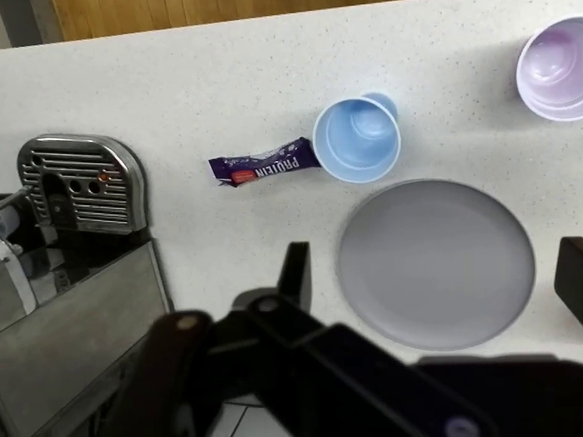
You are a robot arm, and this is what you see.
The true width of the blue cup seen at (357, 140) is 9.4 centimeters.
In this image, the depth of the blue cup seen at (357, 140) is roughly 53.3 centimeters.
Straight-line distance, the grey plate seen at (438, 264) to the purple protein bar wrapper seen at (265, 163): 26.9 centimeters.
